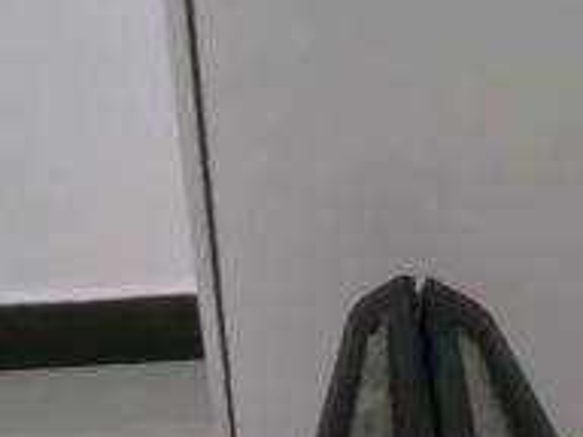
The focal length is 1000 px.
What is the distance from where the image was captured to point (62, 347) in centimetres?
77.9

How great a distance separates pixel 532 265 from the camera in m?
0.475

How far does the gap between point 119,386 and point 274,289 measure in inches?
13.62

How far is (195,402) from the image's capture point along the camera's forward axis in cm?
75.9

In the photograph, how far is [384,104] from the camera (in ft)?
1.373

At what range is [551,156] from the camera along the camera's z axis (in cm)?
44.2

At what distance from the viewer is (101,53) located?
66.2 centimetres

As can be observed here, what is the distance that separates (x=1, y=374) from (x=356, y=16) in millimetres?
509

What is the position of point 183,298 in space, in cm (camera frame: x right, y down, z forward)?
(-8.2, 6.3, 76.3)

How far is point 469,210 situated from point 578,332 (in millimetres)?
104

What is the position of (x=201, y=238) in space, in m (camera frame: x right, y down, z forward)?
(-0.039, 0.010, 0.444)

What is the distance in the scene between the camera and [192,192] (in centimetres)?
43.1

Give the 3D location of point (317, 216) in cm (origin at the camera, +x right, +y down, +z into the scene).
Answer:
(1.1, 0.0, 44.5)

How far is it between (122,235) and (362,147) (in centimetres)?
34.8

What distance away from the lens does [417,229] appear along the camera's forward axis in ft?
1.495

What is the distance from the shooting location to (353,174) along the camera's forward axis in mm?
435
